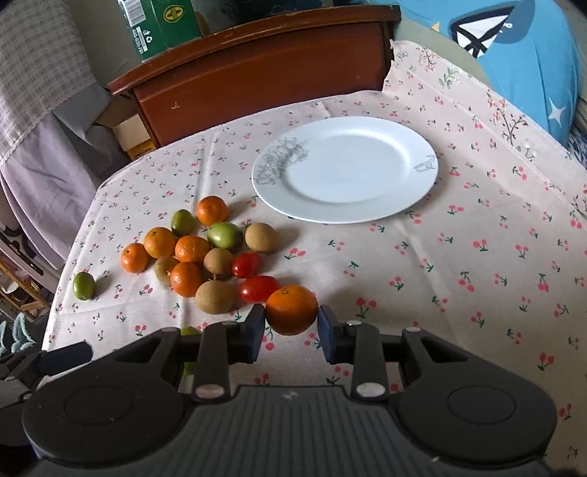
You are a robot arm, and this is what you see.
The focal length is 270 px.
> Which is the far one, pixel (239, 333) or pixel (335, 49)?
Pixel (335, 49)
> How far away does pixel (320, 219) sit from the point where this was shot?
About 9.2 inches
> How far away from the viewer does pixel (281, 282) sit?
About 8.5 inches
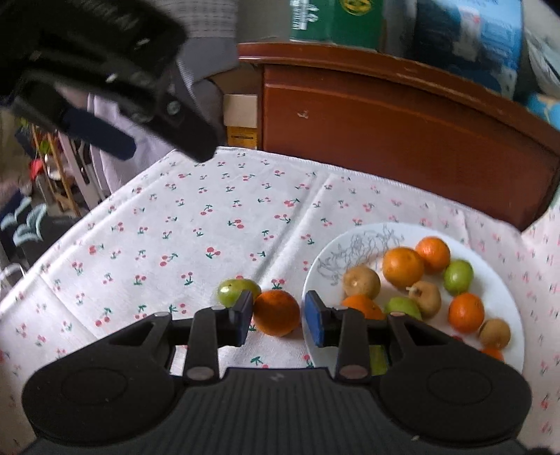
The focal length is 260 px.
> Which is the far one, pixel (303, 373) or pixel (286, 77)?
Pixel (286, 77)
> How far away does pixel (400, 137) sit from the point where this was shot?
About 11.1 inches
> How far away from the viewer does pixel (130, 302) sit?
About 7.2 inches
